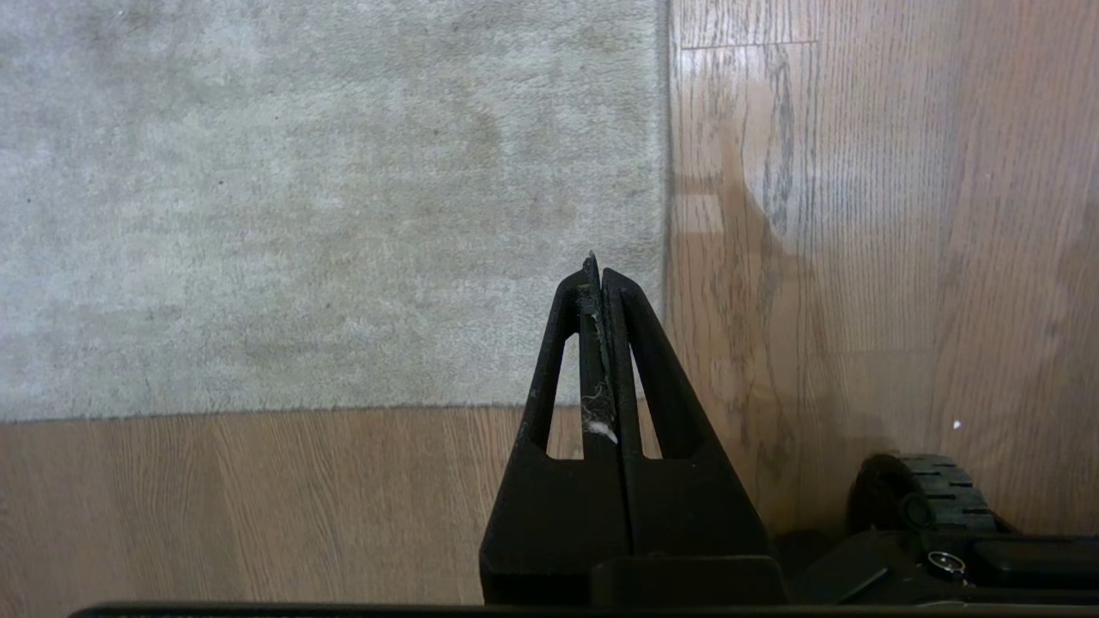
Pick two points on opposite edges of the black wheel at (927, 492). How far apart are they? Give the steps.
True span ≈ 12.5 cm
Endpoints: (850, 494), (979, 492)
Apparent span = √((979 - 850)² + (494 - 492)²) = 129 px
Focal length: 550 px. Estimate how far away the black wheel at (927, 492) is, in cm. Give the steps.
Depth = focal length · true span / apparent span = 550 · 12.5 / 129 = 53.3 cm
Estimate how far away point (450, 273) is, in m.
0.553
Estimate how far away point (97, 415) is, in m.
0.608
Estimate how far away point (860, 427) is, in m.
0.578
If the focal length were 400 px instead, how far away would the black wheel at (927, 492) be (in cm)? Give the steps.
Depth = focal length · true span / apparent span = 400 · 12.5 / 129 = 38.8 cm
